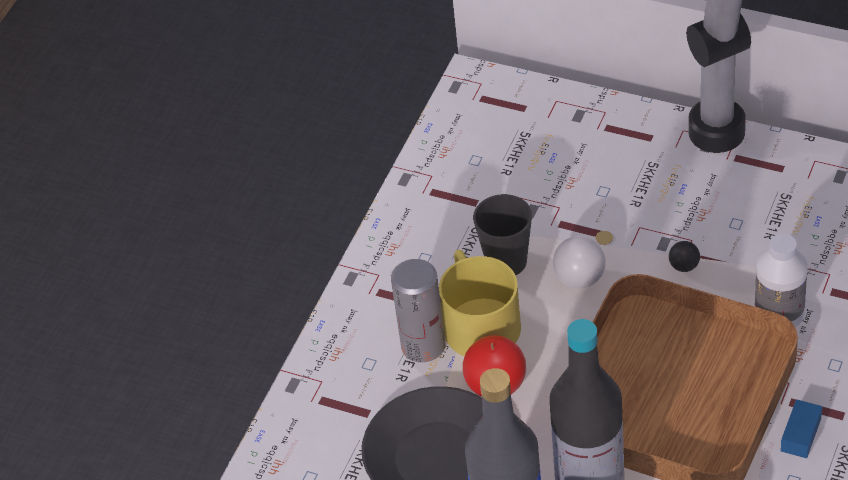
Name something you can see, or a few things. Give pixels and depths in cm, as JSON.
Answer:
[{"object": "bottle", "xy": [782, 279], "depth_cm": 255.6}]

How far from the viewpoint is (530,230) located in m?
2.674

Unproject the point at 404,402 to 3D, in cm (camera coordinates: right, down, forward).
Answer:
(-2.2, 18.6, 257.7)

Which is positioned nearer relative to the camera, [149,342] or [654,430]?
[654,430]

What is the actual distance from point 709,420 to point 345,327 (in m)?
0.451

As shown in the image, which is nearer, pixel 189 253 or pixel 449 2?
pixel 189 253

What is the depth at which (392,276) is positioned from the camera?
2555 mm

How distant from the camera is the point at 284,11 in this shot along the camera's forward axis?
4.030 m

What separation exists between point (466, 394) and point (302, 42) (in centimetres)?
151.9

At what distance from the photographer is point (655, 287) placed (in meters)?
2.652

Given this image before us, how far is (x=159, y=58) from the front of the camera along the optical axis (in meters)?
3.978

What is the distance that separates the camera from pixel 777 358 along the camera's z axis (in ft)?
8.510

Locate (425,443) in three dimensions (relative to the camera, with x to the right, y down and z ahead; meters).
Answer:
(0.002, 0.232, 2.556)

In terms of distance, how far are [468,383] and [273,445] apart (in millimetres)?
235

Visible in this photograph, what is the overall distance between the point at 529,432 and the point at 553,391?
0.205ft

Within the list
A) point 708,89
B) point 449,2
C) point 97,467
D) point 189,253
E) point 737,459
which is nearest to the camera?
point 737,459

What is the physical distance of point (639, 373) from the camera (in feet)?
8.519

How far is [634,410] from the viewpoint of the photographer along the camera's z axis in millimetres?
2563
